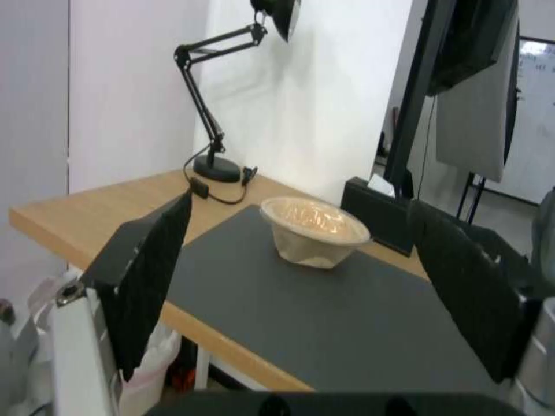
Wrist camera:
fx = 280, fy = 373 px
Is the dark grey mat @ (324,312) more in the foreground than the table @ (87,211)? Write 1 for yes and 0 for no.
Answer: 1
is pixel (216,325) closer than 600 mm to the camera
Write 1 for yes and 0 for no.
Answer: 1
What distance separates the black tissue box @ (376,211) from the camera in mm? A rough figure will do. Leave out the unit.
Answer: 731
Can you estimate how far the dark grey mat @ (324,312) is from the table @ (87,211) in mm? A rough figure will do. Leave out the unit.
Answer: 446
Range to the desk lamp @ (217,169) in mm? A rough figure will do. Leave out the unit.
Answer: 838
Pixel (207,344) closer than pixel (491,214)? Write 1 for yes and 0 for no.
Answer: 1
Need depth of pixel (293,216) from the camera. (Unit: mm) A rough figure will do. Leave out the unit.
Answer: 582
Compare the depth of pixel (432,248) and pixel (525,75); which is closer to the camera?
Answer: pixel (432,248)
